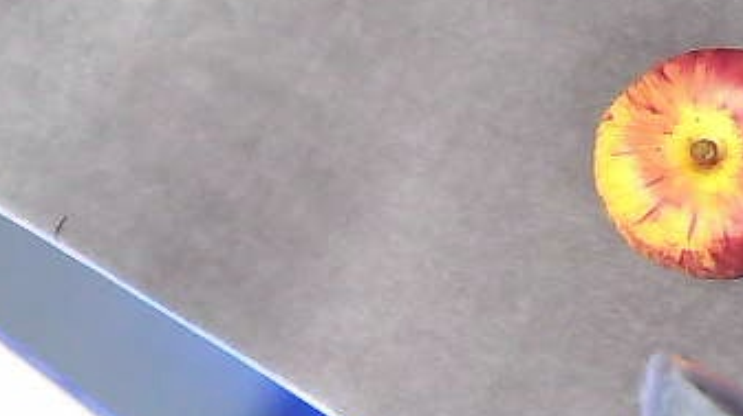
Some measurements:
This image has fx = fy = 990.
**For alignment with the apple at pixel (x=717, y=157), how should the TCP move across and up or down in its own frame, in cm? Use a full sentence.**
The alignment correction needed for the apple at pixel (x=717, y=157) in the gripper's frame is 12.1cm to the right and 2.5cm down.

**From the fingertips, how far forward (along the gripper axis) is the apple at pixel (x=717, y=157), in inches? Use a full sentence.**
The remaining forward travel before the fingers are even with the apple at pixel (x=717, y=157) is 6.4in.

